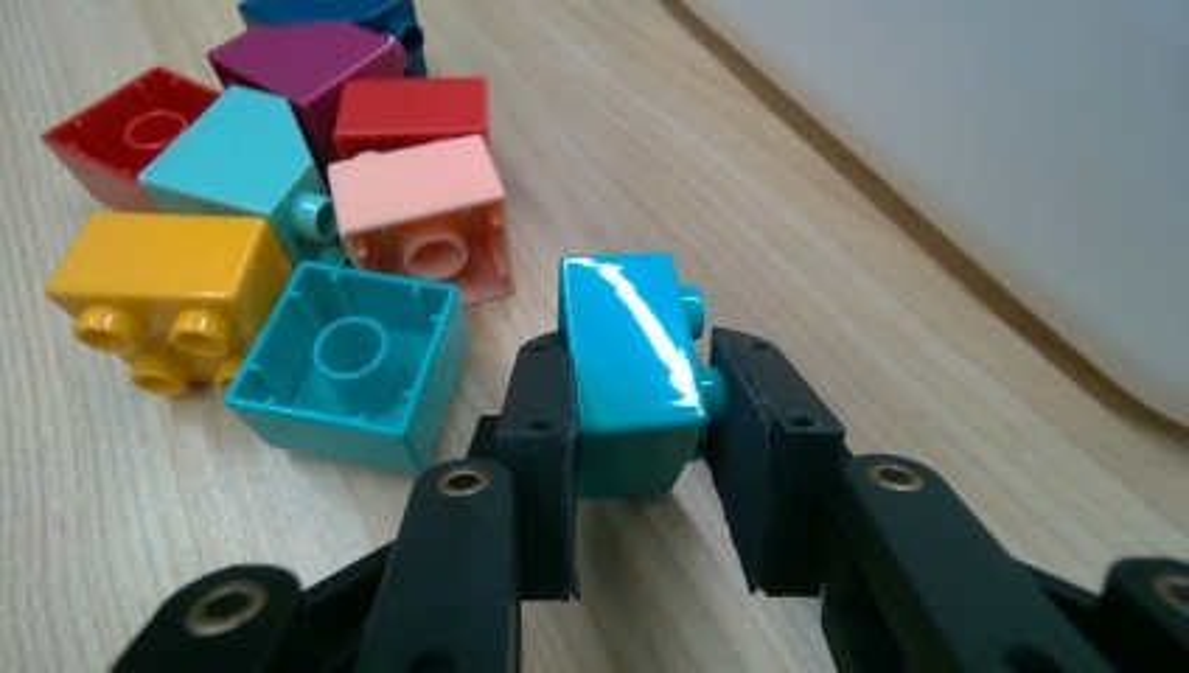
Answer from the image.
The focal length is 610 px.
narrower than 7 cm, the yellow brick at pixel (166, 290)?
yes
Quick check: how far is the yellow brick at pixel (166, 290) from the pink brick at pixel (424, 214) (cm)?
4.5 cm
